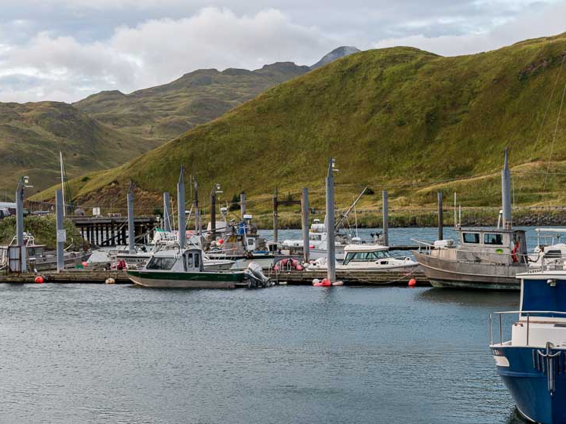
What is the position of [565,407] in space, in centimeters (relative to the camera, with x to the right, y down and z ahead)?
(766, 530, 2267)

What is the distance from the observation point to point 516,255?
52204 mm

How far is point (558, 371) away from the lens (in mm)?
22541

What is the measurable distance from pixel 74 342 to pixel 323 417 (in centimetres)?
1918

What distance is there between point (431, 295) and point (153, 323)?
18.1 m

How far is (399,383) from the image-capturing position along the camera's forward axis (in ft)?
101

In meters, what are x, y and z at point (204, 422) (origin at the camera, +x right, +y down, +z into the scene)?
(-2.55, 6.84, 27.03)

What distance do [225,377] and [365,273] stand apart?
90.8 feet

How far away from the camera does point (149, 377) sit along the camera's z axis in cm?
3340

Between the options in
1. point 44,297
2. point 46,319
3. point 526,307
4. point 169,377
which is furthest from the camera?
point 44,297

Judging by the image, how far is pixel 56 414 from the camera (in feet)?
93.3

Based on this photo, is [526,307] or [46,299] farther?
[46,299]

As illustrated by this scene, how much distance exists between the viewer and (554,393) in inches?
894

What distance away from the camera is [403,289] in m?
56.8

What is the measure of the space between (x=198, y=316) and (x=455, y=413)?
2463cm

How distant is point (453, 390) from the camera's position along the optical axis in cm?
2918

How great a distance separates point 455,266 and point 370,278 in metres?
6.68

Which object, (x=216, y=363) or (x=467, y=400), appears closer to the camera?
(x=467, y=400)

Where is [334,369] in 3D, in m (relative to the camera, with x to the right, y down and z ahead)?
(2.05, 6.35, 33.53)

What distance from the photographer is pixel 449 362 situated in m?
33.6

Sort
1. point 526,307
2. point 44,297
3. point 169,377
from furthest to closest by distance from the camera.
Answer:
point 44,297
point 169,377
point 526,307

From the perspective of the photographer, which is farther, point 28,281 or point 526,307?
point 28,281

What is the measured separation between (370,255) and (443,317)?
19031mm
